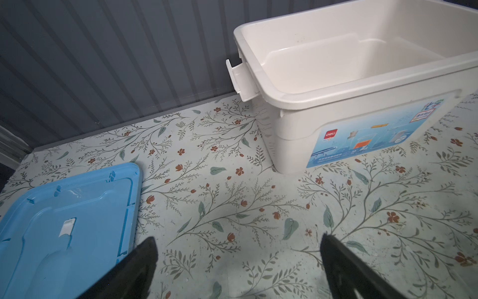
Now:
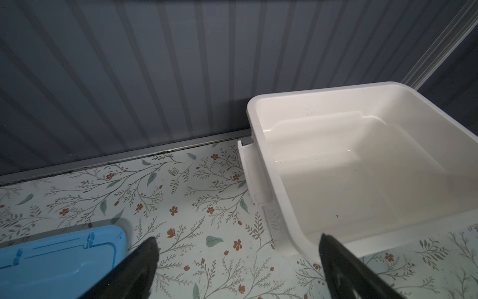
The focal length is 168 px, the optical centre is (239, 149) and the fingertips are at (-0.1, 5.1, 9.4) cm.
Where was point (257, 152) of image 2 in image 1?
[246, 69]
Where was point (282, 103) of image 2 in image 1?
[269, 28]
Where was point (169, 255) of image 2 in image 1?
[177, 183]
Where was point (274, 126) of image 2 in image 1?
[267, 58]
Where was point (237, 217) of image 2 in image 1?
[239, 151]
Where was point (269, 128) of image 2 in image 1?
[263, 61]
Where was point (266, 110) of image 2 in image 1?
[254, 38]
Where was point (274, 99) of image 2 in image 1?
[260, 24]
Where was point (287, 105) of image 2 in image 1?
[274, 31]
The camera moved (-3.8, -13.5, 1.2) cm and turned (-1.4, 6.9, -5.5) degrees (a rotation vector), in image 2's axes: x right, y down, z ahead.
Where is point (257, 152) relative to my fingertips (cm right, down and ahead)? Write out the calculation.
Same point in image 1: (246, 69)
Lens distortion: small
With the camera's turn undone = (246, 69) rotated by (1.4, -6.9, 5.5) degrees = (234, 64)
Disparity in y = 64 - 152 = -88 px
Pixels from centre = 64 - 149 = -85 px
Depth = (focal length * move down - pixels from centre * move ahead) / disparity = (168 * (-13.5) - (-85) * 1.2) / (-88) = (-2268 - (-102)) / (-88) = -2166 / (-88) = 24.6 cm
Right of the camera = (x - centre x) * depth / focal length = (257 - 239) * 24.6 / 168 = 2.6 cm
Down from the camera = (y - centre y) * depth / focal length = (152 - 149) * 24.6 / 168 = 0.4 cm
Offset = (right, down, depth) - fingertips = (2.6, 0.4, 24.6) - (-0.1, 5.1, 9.4) = (2.7, -4.7, 15.2) cm
Between the fingers? no
